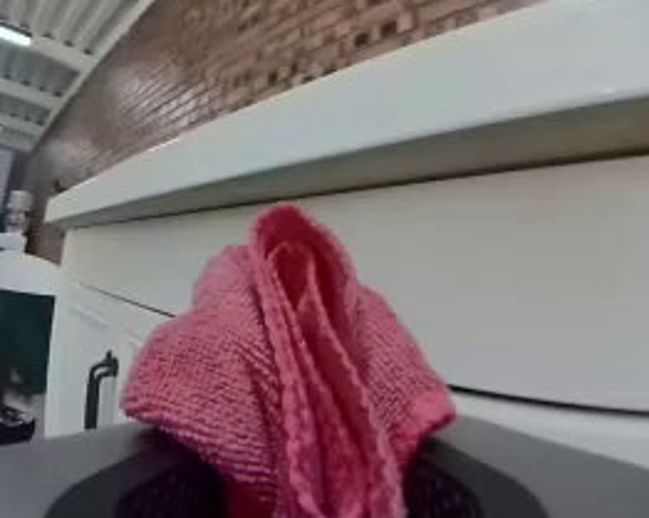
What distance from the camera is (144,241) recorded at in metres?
0.374

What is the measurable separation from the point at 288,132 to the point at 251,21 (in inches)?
49.14

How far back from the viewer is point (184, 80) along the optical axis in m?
1.430

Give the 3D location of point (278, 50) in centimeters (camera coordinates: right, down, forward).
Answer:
(-13.7, -62.1, 101.1)

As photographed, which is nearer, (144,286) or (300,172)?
(300,172)

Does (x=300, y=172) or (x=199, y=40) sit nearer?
(x=300, y=172)

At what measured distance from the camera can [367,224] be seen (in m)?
0.192

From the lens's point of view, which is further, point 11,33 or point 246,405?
point 11,33

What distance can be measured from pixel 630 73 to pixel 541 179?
56mm

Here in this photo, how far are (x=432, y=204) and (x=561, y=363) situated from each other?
3.40 inches

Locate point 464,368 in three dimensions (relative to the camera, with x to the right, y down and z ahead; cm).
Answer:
(5.8, 4.6, 15.1)

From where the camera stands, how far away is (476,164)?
0.149 metres

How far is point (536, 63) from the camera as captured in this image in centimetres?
10.5

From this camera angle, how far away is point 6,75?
3176mm

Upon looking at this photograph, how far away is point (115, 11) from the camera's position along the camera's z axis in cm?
240.0

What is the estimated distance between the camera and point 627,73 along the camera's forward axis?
0.283 ft

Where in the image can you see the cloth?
[293,387]

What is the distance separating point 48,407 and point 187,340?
2.421ft
